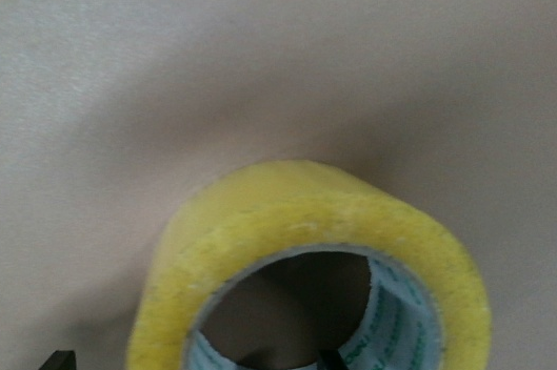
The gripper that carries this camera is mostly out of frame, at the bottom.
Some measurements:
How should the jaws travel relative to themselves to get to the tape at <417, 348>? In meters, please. right: 0.072, up: 0.019, back: 0.033
